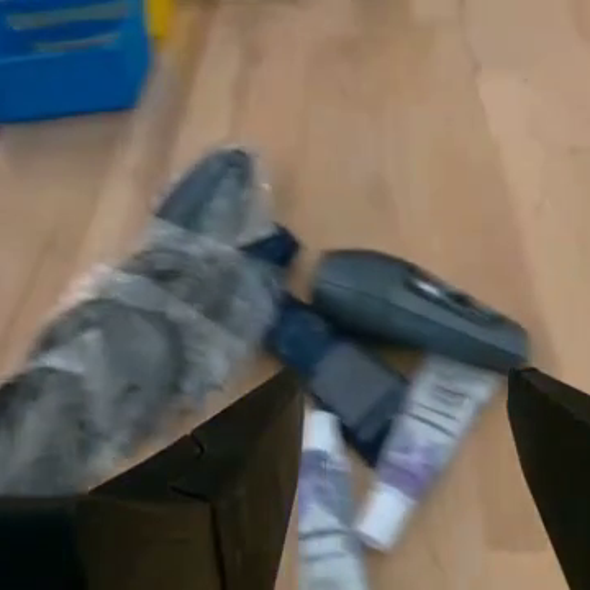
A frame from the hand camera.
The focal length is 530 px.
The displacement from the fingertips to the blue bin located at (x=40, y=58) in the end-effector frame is 9.6 inches to the left, 3.4 inches up and 13.1 inches forward.
